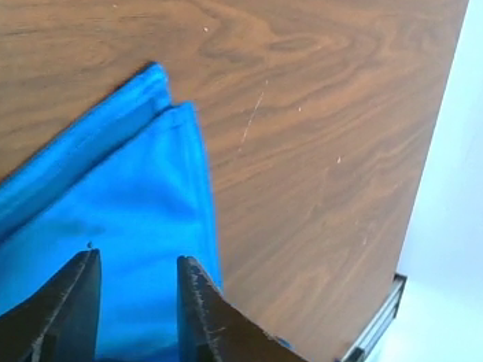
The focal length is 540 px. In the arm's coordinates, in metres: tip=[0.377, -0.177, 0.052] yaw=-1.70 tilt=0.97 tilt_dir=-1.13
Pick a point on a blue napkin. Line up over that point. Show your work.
Blue napkin: at (120, 185)
Spot straight below the gripper: (43, 222)
Offset right in the image ~ 0.036 m
Offset up in the image ~ 0.001 m
Image right, in the arm's axes = (cos(yaw), sin(yaw)) = (cos(-1.70), sin(-1.70)) = (-0.129, -0.992)
Image up, in the arm's axes = (-sin(yaw), cos(yaw)) = (0.992, -0.129)
Move = offset right * image right + offset up * image up = 0.036 * (-0.129, -0.992) + 0.001 * (0.992, -0.129) = (-0.004, -0.036) m
New position = tip + move = (0.377, -0.177) + (-0.004, -0.036) = (0.373, -0.213) m
Distance to move = sqrt((-0.004)**2 + (-0.036)**2) = 0.036 m
Lined up before the move (within 0.02 m)? 0.036 >= 0.02, so no
